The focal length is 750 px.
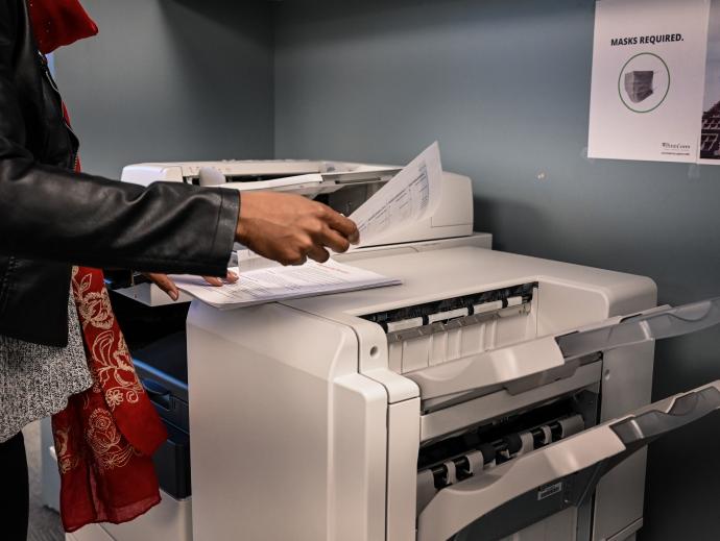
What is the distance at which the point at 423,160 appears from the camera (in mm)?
920

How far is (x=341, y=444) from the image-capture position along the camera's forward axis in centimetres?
83

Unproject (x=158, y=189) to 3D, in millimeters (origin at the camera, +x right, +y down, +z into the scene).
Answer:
(-181, -73, 669)

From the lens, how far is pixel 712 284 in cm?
123

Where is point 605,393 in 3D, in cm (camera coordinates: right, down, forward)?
(36, 18, 108)

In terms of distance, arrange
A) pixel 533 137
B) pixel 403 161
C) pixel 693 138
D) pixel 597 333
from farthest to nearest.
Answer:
pixel 403 161 > pixel 533 137 > pixel 693 138 > pixel 597 333

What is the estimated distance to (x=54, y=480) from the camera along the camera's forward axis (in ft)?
6.20

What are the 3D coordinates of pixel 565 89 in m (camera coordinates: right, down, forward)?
(0.38, -0.34, 1.39)

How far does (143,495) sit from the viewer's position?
1.10m

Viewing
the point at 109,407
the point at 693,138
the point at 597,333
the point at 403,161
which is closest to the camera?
the point at 597,333

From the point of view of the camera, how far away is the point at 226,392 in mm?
1022

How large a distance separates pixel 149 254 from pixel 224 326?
0.36 m

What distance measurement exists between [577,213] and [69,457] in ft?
3.18

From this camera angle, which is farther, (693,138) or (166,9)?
(166,9)

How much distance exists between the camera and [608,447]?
79 centimetres

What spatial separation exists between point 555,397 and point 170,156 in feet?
4.18

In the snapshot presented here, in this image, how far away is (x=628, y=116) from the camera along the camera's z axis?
4.28ft

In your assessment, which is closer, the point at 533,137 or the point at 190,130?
the point at 533,137

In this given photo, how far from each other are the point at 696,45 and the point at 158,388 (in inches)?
41.5

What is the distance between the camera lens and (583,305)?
1104 millimetres

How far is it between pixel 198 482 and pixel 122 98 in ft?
3.48

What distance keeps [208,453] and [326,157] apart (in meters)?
1.05

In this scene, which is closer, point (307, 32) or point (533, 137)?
point (533, 137)
